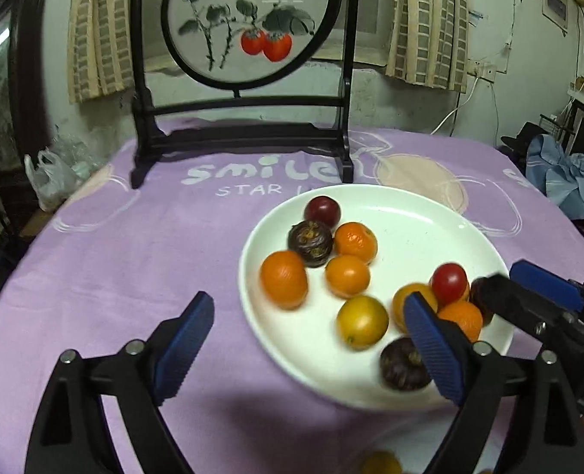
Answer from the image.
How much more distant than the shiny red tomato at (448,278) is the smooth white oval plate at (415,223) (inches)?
Approx. 4.9 inches
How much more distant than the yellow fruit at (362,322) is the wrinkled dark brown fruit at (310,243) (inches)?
Approx. 2.9 inches
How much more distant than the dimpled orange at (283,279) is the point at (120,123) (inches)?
Approx. 29.0 inches
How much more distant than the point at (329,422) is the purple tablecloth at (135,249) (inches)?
Approx. 4.5 inches
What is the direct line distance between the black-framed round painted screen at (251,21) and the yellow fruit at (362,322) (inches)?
Approx. 15.5 inches
